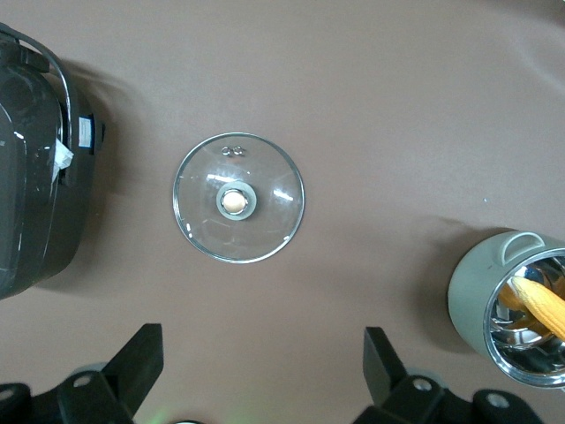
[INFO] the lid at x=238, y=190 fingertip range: 442 millimeters
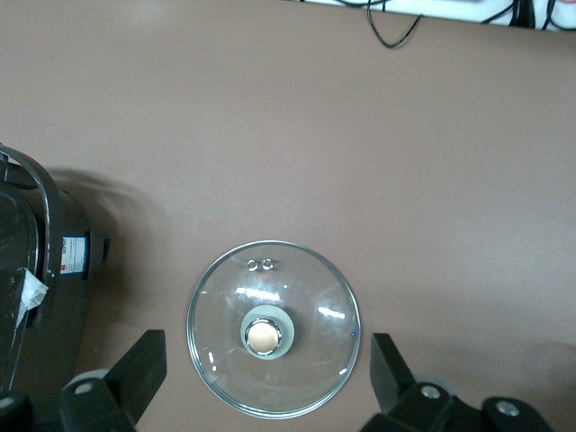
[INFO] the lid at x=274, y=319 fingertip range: 294 millimeters
